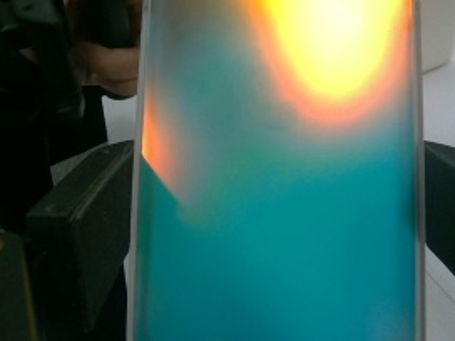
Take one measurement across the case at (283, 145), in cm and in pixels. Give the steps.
Actual span ≈ 6.3 cm
Edges: (136, 145), (422, 145)
Apparent span = 422 - 136 = 286 px
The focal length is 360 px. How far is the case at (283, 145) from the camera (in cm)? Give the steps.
Depth = focal length · actual span / apparent span = 360 · 6.3 / 286 = 7.9 cm
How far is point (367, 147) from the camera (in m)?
0.077
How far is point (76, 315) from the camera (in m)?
0.065
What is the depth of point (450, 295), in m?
0.227
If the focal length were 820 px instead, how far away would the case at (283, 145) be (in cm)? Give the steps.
Depth = focal length · actual span / apparent span = 820 · 6.3 / 286 = 18.1 cm
